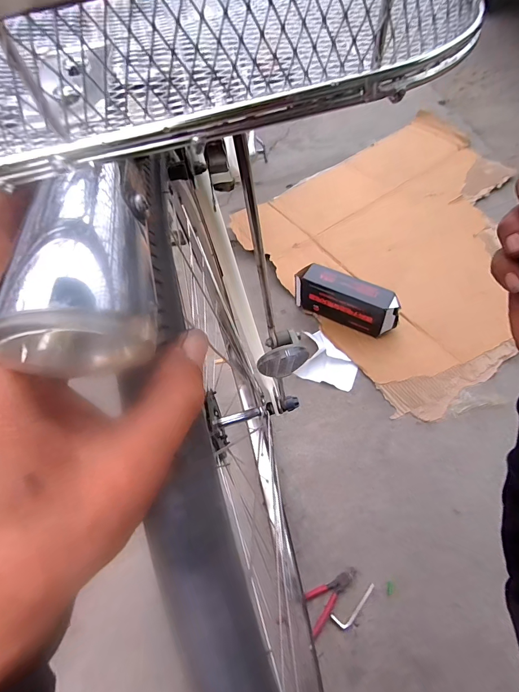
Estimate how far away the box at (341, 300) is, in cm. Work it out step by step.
Endpoints: (294, 281), (398, 319)
Physical span ≈ 27.0 cm
Span in pixels = √((398 - 294)² + (319 - 281)²) = 111 px
Focal length ≈ 360 px
Distance = focal length × physical span / span in pixels = 360 × 27.0 / 111 = 87.6 cm
